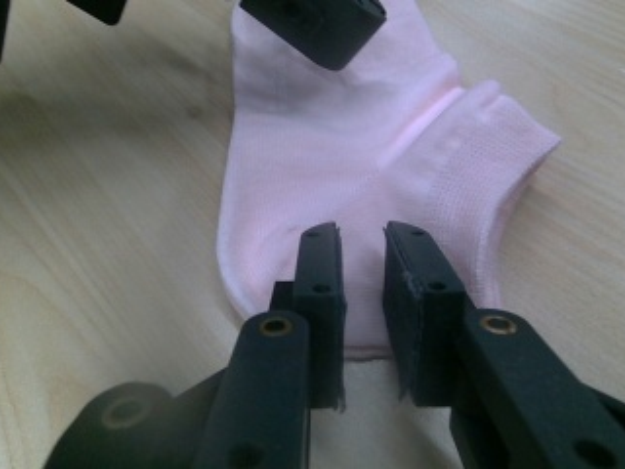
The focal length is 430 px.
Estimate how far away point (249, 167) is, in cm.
13.9
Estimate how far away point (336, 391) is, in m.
0.076
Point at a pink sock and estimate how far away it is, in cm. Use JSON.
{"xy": [370, 145], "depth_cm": 14.0}
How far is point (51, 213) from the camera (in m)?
0.138
